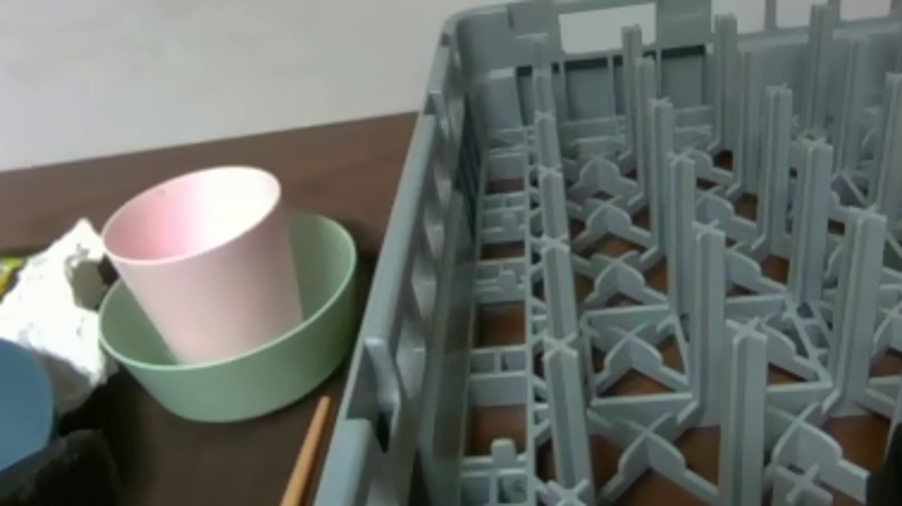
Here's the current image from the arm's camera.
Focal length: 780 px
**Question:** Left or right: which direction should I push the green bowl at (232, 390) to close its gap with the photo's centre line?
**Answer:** right

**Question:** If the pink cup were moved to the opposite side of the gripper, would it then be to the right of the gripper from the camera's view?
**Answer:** yes

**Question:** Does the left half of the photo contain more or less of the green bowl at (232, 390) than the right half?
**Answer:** more

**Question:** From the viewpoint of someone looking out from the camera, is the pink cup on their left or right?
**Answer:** left

